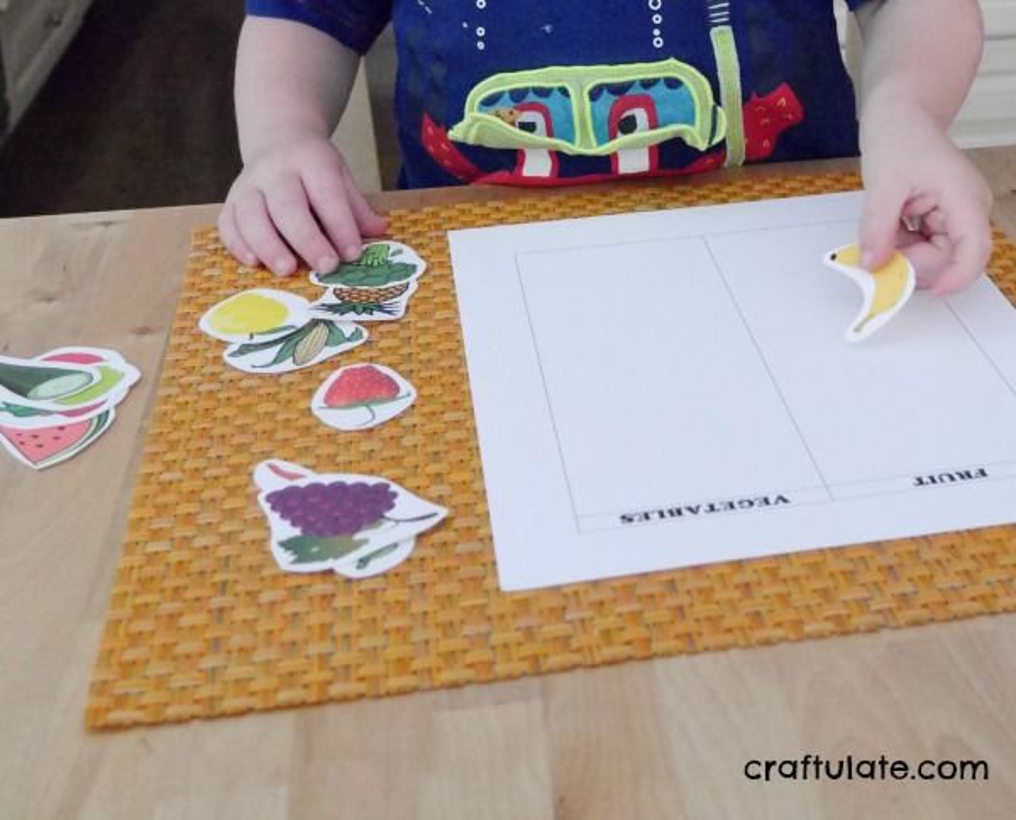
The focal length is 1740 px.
Let me know the depth of the strawberry cutout seen at (361, 397).
(a) 481.3 centimetres
(b) 147.7 centimetres
(c) 81.8 centimetres
(d) 266.6 centimetres
=> (c) 81.8 centimetres
How long is the green vegetable cutout seen at (297, 346) from one end to the other?
(a) 6.9 centimetres
(b) 1.5 centimetres
(c) 3.2 centimetres
=> (a) 6.9 centimetres
Which has the bigger maximum extent, the lemon cutout seen at (253, 314) or the paper cutout seen at (339, 519)?
(a) the lemon cutout
(b) the paper cutout
=> (b) the paper cutout
Would the pineapple cutout seen at (371, 283) go between two walls 2 centimetres apart?
(a) No
(b) Yes
=> (a) No
Along whichever side is longest, how long is the strawberry cutout seen at (361, 397)?
(a) 1.5 centimetres
(b) 0.8 centimetres
(c) 4.9 centimetres
(d) 2.7 centimetres
=> (c) 4.9 centimetres
Kindly provide the distance between the banana cutout seen at (874, 288) and the paper cutout seen at (339, 519).
(a) 15.3 centimetres
(b) 28.8 centimetres
=> (b) 28.8 centimetres
